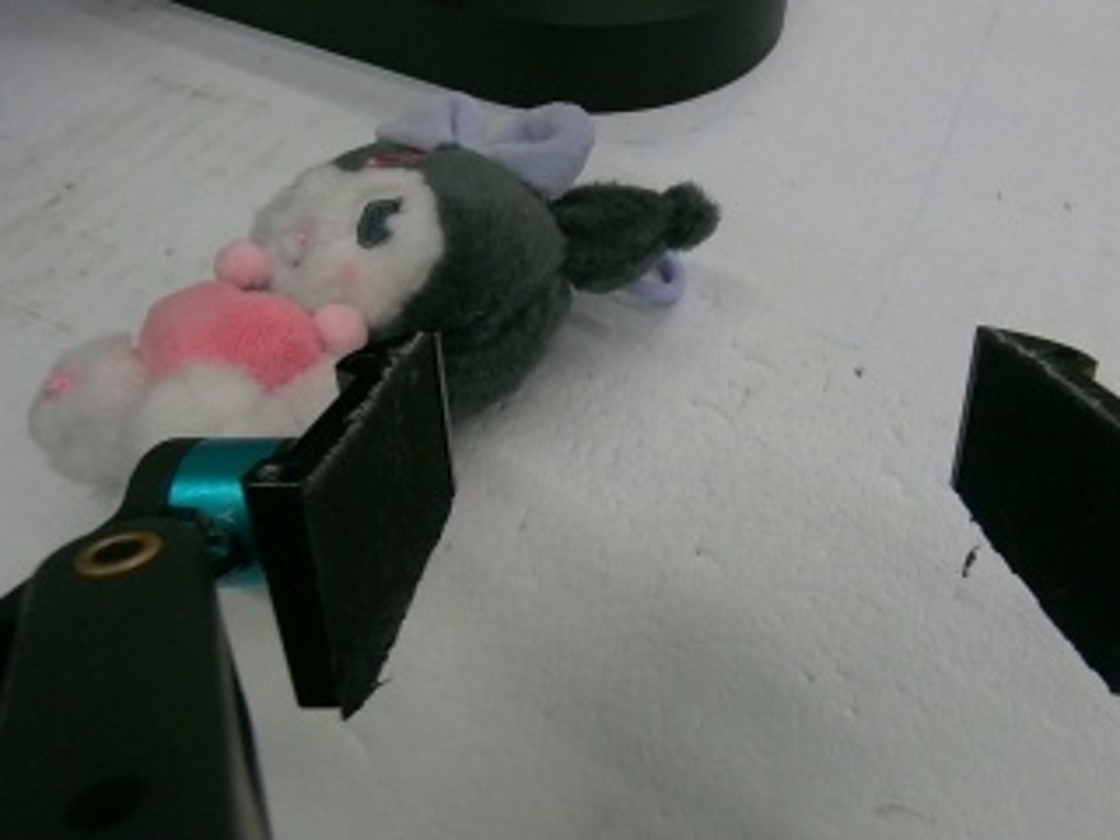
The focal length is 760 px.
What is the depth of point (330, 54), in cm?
27.0
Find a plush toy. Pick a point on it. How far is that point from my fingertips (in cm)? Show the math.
Where the fingertips would meet: pixel (702, 478), depth ≈ 11.2 cm
Plush toy: pixel (435, 236), depth ≈ 13.6 cm
Forward = object depth − fingertip depth = 13.6 − 11.2 = 2.4 cm
Right of the fingertips ≈ -4.6 cm
Down from the fingertips ≈ -4.2 cm
Total distance = √(forward² + right² + down²) = √(2.4² + (-4.6)² + (-4.2)²) = 6.7 cm
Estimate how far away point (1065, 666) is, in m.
0.145
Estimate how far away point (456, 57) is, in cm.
24.7
